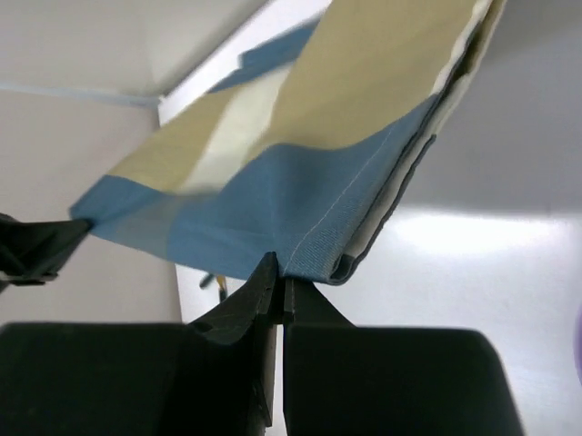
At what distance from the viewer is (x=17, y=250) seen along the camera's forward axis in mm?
403

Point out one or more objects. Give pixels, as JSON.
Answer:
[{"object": "folded blue hem", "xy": [300, 209]}]

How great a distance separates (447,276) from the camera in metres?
0.342

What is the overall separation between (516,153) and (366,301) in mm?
219

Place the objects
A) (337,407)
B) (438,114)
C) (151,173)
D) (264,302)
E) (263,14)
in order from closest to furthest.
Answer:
(337,407) < (264,302) < (438,114) < (151,173) < (263,14)

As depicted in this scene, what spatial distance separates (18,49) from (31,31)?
67 mm

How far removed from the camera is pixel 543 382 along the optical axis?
0.291 metres

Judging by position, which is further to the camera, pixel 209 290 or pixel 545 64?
pixel 209 290

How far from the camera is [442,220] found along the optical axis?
13.50 inches

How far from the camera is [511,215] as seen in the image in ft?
0.981

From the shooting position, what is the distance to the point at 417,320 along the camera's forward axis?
370 mm

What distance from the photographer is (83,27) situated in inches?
21.55

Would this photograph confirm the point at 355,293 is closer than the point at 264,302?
No

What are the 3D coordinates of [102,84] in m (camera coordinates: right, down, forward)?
(-0.420, -0.279, 0.754)

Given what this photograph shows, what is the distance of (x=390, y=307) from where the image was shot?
0.393 m

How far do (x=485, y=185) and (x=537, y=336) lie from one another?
0.132 m

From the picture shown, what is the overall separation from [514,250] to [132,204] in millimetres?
378

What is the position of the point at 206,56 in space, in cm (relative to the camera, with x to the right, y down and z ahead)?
(-18.0, -30.9, 69.0)
